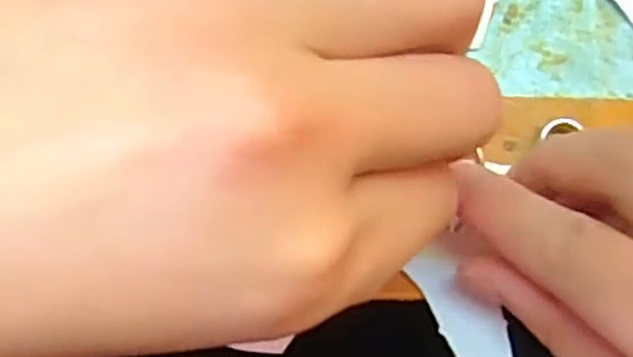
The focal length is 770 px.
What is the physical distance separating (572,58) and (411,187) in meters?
0.095

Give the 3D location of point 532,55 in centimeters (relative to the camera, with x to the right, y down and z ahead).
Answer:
(5.9, -3.4, 20.6)

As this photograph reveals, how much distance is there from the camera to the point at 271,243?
112mm

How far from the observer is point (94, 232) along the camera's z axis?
4.45 inches

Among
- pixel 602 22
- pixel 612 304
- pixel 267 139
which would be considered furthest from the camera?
pixel 602 22

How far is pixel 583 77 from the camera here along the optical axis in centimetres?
20.5

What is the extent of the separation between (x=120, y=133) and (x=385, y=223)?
0.142ft

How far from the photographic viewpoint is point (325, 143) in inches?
4.38

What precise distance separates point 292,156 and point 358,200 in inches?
0.68

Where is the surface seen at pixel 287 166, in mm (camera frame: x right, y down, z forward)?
(-4, -2, 109)

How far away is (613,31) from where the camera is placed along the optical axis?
0.674ft

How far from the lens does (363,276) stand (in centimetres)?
12.4

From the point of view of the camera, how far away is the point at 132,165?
0.112 meters

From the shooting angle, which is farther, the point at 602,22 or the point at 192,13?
the point at 602,22

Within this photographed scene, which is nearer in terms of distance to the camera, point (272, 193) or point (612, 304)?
point (272, 193)

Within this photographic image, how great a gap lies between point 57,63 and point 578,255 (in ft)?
0.324

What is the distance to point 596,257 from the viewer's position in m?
0.145

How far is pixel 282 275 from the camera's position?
113 mm

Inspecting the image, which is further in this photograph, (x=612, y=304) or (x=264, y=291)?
(x=612, y=304)

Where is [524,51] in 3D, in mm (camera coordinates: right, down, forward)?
(57, -35, 206)

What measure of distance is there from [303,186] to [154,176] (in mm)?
20

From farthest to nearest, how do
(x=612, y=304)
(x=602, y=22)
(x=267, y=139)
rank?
(x=602, y=22)
(x=612, y=304)
(x=267, y=139)

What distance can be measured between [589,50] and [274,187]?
131 millimetres
